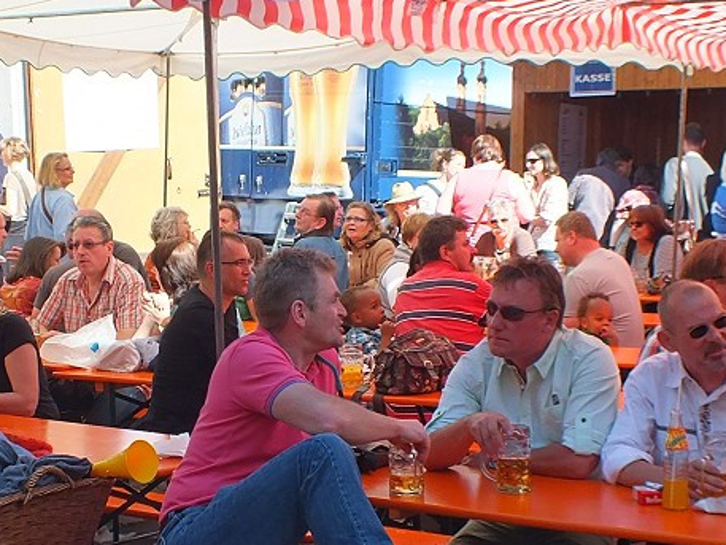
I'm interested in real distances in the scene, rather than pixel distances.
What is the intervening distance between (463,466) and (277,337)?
0.87m

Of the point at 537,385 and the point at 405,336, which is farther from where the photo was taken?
the point at 405,336

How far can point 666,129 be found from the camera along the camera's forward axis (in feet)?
68.9

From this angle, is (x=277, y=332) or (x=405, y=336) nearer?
(x=277, y=332)

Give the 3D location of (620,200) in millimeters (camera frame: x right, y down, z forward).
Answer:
(2525, -692, 15374)

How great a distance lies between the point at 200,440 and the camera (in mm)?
3905

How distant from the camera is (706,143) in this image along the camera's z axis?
66.9ft

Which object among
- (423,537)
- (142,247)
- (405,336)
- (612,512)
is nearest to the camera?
(612,512)

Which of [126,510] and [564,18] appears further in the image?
[564,18]

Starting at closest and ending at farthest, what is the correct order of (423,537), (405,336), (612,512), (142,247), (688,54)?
(612,512)
(423,537)
(405,336)
(688,54)
(142,247)

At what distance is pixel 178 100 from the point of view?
17.8 m

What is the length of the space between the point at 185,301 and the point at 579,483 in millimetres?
2082

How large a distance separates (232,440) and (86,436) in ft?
4.75

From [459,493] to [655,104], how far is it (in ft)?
57.5

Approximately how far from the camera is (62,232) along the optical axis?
11902 mm

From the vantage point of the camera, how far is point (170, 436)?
5182 millimetres

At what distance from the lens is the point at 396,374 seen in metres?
6.49

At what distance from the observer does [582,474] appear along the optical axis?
170 inches

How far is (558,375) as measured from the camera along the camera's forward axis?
439 centimetres

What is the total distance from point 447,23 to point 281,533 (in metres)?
4.48

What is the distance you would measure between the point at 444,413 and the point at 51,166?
26.5 ft

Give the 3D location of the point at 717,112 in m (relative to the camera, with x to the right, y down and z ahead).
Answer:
(4.62, -2.08, 20.62)

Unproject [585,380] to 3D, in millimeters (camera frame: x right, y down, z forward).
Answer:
(627, 308, 4364)
